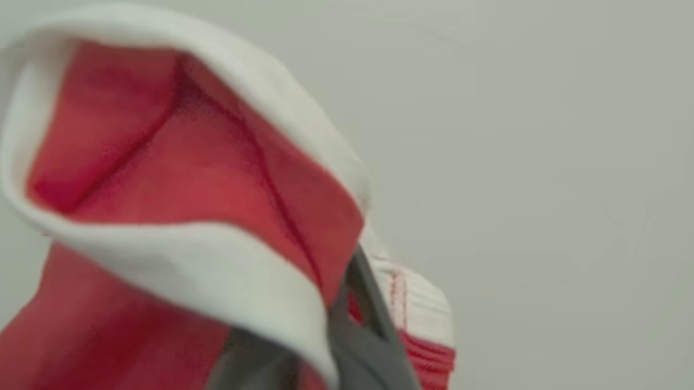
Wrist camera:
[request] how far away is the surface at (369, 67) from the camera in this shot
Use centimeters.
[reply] 47.8 centimeters.
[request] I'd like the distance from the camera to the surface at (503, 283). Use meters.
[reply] 0.522 meters.
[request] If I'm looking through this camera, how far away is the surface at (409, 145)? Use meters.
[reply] 0.491 meters.
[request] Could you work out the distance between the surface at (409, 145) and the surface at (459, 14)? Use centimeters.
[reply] 11.4 centimeters.
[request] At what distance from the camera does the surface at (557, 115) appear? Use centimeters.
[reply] 50.6 centimeters.
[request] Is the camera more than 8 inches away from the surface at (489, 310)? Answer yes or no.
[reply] Yes.
